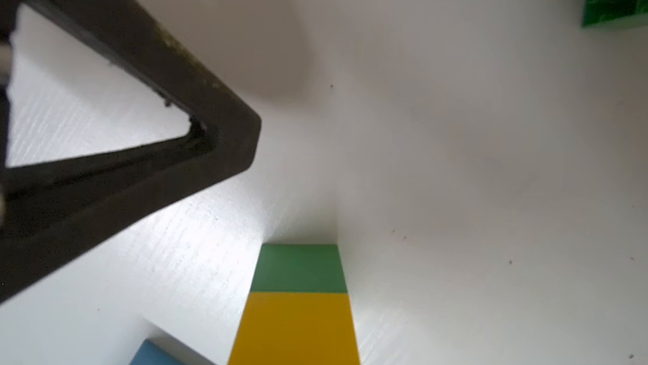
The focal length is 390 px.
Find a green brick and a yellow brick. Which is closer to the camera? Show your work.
Green brick: pixel (298, 267), depth ≈ 13.8 cm
Yellow brick: pixel (293, 336), depth ≈ 10.0 cm
Compare the depths: 10.0 < 13.8
Closer to the camera: yellow brick
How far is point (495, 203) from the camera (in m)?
0.15
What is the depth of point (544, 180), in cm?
15.2
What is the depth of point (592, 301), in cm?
16.4
